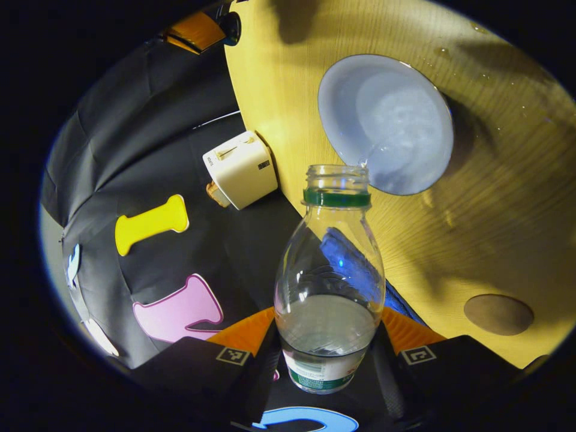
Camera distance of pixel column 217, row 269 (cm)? 46.0 cm
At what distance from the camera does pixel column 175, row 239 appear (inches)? 19.9 in
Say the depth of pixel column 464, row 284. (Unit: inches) 5.5 in
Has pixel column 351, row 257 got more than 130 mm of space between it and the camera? No
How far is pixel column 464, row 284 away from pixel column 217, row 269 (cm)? 50.7 cm
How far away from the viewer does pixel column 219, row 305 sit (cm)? 40.3 cm
